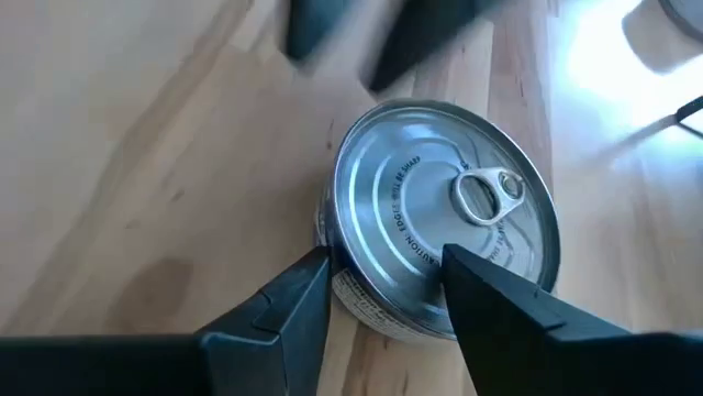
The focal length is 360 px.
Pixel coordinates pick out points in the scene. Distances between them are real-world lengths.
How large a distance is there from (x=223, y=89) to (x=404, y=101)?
0.075 meters

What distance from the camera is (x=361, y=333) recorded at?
0.125m

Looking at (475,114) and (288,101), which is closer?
(475,114)

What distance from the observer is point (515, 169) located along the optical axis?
13.2 centimetres

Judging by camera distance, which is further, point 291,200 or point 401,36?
point 291,200

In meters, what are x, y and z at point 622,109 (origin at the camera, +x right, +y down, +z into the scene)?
(0.182, -0.062, 0.244)

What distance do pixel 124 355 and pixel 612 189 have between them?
0.792 feet

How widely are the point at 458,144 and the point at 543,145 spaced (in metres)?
0.101

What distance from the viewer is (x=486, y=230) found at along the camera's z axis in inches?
4.56

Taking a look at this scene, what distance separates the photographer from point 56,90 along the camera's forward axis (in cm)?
12.3

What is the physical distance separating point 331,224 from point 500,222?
0.057m

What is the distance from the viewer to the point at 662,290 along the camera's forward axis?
0.184 m

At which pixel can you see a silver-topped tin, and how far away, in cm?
(445, 224), 11.2 cm

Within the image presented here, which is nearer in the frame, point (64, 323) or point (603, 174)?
point (64, 323)

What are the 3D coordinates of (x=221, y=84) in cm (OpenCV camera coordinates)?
(-5.7, -4.7, 14.7)

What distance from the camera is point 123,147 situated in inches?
4.85

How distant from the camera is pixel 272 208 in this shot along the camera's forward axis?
0.132 metres

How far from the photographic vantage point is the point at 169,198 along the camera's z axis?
12.2 cm
